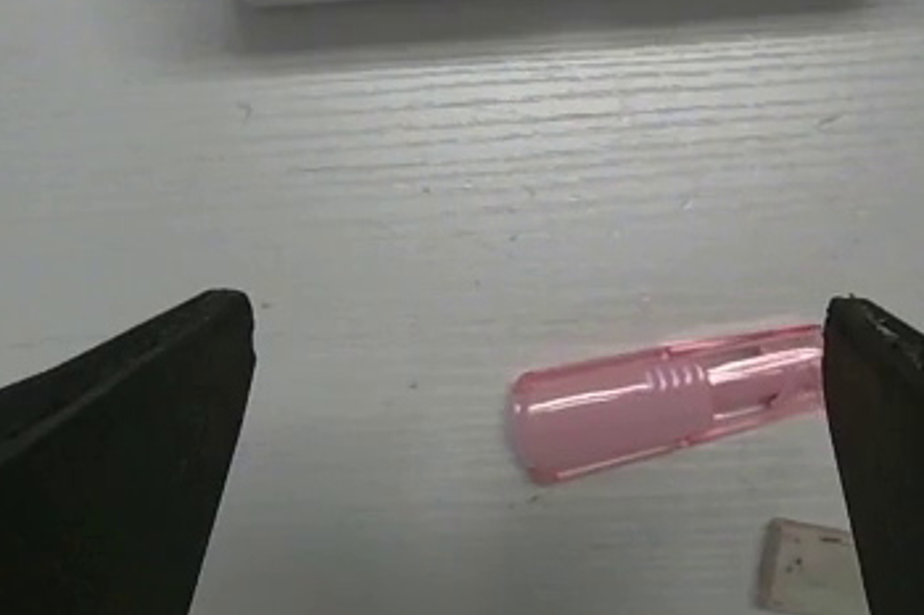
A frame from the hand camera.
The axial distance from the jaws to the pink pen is 42 millimeters.
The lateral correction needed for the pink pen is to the right.
